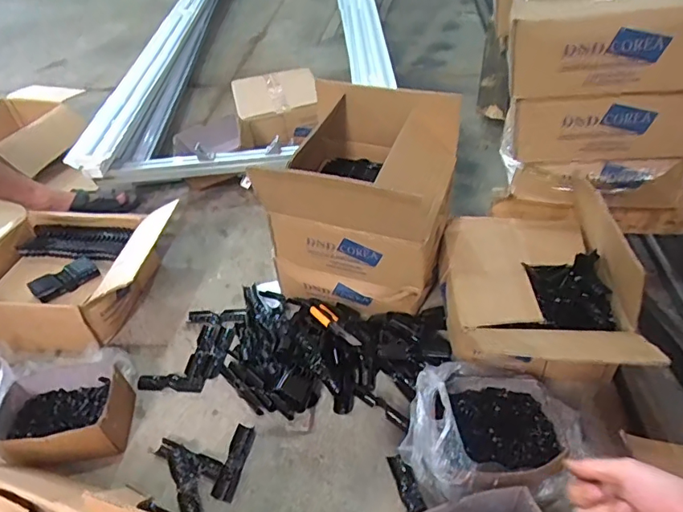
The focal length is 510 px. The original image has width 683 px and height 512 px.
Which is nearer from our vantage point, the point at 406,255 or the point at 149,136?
the point at 406,255

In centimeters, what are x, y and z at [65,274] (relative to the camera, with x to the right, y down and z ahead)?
(-60.1, 3.9, 111.5)

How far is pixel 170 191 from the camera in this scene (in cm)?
147.4

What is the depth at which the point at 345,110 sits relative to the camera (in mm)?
1049

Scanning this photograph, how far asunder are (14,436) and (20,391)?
0.09 metres

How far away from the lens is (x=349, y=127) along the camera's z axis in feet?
3.78

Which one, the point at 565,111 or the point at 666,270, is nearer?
the point at 565,111

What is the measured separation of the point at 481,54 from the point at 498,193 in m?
0.80

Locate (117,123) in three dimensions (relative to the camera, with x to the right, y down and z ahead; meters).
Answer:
(-0.625, -0.369, 1.428)

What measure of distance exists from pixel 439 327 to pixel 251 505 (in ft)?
1.53

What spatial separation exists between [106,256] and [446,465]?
87.2 cm

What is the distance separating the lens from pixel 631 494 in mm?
447

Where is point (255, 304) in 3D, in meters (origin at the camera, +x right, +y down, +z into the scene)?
(-0.188, 0.107, 1.125)

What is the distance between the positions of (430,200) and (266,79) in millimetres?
859

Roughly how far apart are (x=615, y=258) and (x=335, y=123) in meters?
0.59

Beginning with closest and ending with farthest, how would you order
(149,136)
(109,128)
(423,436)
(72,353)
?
(423,436) < (72,353) < (109,128) < (149,136)

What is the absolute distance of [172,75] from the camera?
1.83 m

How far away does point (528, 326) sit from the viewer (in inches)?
33.99

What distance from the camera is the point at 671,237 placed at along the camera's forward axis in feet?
3.62

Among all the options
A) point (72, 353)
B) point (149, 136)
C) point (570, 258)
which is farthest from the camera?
point (149, 136)

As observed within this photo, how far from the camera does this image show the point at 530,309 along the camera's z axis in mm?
903

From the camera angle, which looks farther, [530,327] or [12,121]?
[12,121]

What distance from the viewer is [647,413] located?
871mm
